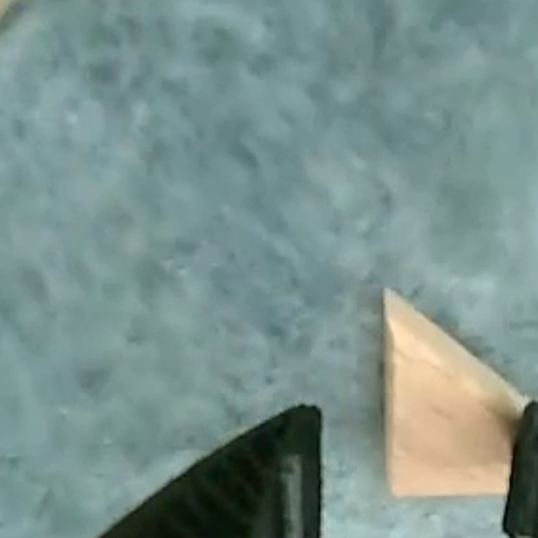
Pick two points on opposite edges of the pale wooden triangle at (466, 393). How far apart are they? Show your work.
Real size ≈ 2.2 cm
Edges: (384, 393), (519, 393)
Apparent size = 519 - 384 = 135 px
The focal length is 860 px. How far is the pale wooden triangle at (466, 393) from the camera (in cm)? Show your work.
Distance = focal length · real size / apparent size = 860 · 2.2 / 135 = 14.0 cm
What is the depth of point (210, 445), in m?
0.151
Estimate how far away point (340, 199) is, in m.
0.128
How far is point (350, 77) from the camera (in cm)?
11.9
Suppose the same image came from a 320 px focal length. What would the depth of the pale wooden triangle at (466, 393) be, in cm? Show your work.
Distance = focal length · real size / apparent size = 320 · 2.2 / 135 = 5.2 cm
